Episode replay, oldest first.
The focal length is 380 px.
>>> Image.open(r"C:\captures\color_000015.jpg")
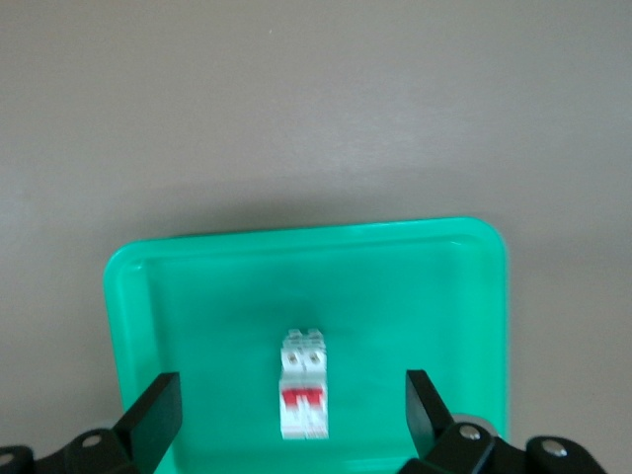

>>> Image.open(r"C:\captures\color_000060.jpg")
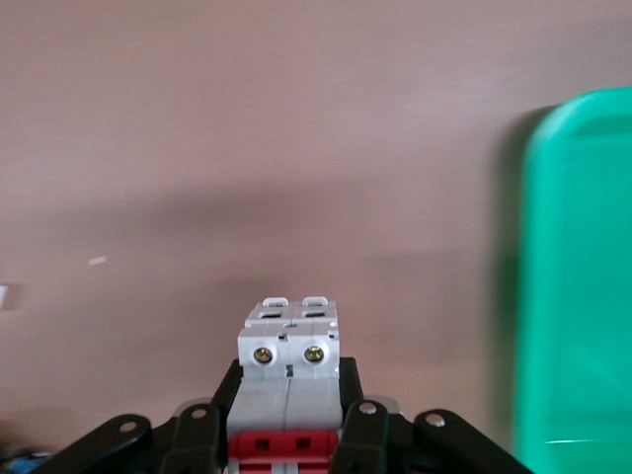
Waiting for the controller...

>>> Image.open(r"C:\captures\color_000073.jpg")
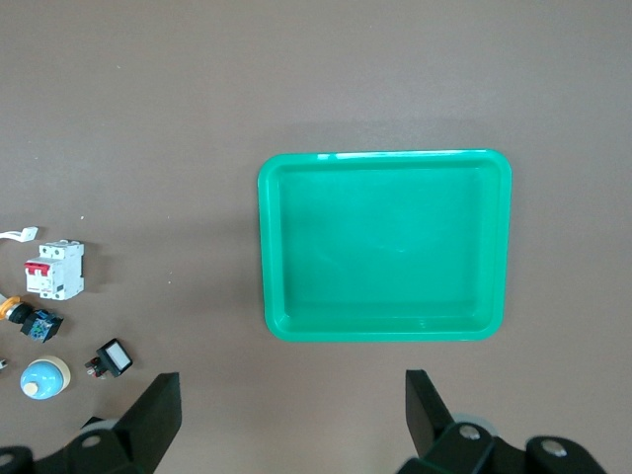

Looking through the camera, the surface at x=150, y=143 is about 0.532m away.
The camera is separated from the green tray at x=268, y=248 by 0.528m.
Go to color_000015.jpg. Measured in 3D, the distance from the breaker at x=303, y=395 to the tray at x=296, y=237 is 0.121m.
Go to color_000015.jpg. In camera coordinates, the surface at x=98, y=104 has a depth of 0.314m.
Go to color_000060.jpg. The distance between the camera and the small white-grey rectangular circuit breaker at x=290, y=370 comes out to 0.135m.
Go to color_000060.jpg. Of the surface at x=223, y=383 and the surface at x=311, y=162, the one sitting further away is the surface at x=311, y=162.
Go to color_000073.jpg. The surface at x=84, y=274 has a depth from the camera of 0.574m.
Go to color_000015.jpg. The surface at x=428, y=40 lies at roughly 0.306m from the camera.
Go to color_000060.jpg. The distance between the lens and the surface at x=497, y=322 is 0.255m.
